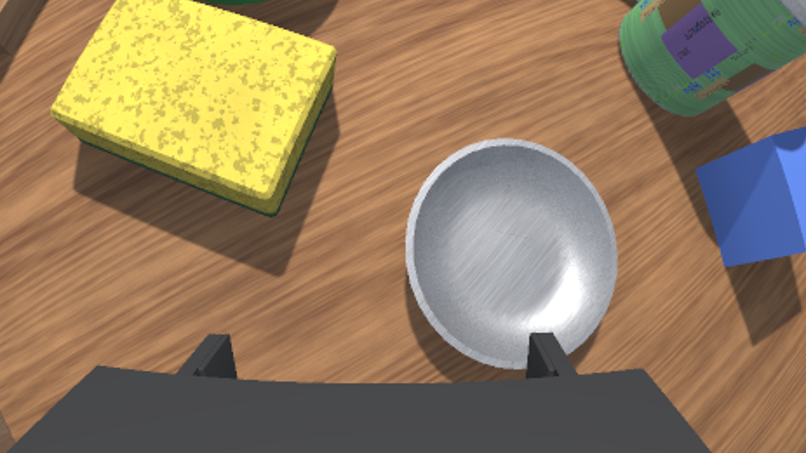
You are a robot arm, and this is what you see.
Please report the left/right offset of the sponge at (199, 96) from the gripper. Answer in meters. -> My estimate is 0.068 m to the left.
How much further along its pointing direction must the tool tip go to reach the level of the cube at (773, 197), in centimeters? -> 6.9 cm more.
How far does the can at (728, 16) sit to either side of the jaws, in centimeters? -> Close to 14.9 cm to the right.
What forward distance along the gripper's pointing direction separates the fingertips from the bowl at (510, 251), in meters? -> Roughly 0.076 m ahead of the tips.
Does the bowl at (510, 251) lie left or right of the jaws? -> Right.
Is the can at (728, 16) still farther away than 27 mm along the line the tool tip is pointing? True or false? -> true
